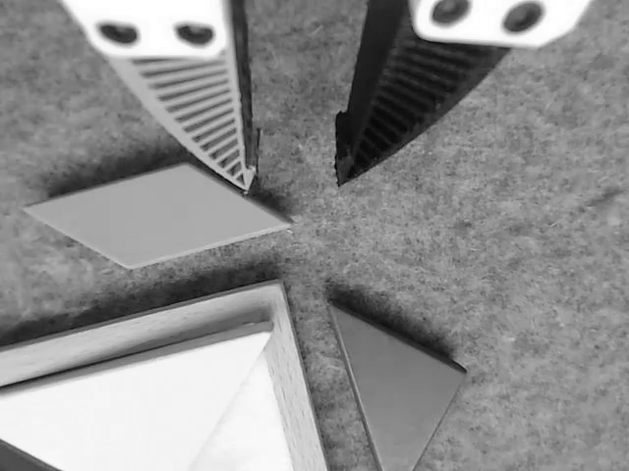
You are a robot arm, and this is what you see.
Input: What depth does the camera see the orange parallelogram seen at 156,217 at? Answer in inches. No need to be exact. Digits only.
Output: 5
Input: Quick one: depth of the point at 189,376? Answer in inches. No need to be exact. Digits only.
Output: 5
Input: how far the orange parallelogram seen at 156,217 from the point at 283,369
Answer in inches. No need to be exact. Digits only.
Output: 2
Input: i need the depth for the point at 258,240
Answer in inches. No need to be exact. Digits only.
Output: 5
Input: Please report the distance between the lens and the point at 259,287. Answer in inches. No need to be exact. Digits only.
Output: 5
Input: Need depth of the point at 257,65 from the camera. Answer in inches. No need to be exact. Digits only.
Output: 5
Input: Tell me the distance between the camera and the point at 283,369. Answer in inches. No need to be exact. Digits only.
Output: 5
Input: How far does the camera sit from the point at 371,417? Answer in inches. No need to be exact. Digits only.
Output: 5
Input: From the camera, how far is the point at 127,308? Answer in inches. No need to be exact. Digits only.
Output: 5
